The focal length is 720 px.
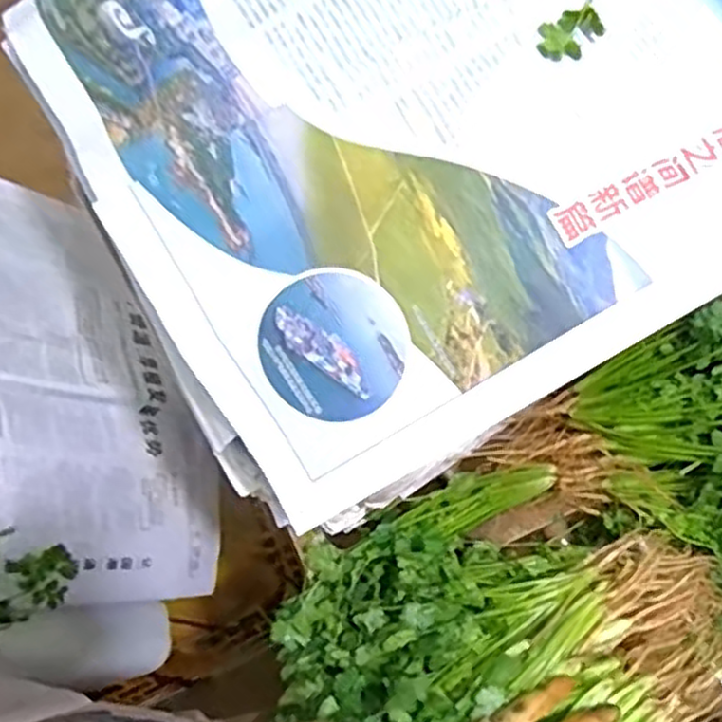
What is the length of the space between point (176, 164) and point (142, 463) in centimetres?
33.4

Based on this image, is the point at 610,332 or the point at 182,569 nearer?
the point at 610,332

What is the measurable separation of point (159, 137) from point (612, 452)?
0.33m

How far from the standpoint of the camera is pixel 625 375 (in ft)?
1.55

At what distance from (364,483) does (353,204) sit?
14.2cm

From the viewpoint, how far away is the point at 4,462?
597 mm

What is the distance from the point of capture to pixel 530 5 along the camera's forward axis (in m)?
0.40

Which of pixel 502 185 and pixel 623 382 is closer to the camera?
pixel 502 185

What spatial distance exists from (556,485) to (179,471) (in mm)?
364

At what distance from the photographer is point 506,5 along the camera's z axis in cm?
40.5

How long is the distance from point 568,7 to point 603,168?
0.09 m

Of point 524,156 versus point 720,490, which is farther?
point 720,490

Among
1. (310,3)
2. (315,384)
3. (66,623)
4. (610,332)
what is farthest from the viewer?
(66,623)

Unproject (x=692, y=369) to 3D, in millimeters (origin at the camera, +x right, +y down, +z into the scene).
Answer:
(217, 4, 441)

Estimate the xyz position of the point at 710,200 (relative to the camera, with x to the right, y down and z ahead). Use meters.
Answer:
(0.181, -0.083, 0.357)

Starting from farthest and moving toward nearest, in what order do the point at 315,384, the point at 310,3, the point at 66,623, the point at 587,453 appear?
1. the point at 66,623
2. the point at 587,453
3. the point at 310,3
4. the point at 315,384

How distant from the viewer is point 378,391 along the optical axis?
384mm

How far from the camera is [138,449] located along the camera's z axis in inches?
26.86

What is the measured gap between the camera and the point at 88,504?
626mm

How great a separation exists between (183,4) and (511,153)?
0.21 m

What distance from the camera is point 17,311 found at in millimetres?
679

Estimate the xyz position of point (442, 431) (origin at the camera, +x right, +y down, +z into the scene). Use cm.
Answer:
(4.4, 3.8, 37.2)

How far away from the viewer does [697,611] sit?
485 mm
